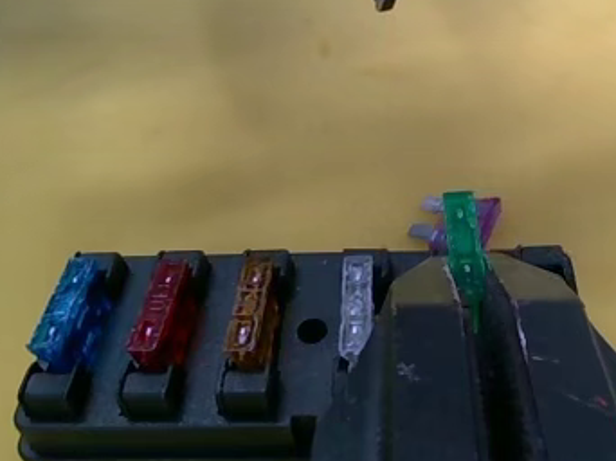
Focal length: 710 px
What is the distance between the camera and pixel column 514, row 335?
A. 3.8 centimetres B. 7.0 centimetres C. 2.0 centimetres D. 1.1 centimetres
B

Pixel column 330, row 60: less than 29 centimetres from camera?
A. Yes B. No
A

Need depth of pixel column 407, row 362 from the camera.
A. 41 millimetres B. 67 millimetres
B

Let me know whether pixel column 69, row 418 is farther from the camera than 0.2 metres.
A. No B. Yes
A

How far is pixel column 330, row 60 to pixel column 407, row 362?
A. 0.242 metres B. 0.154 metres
B

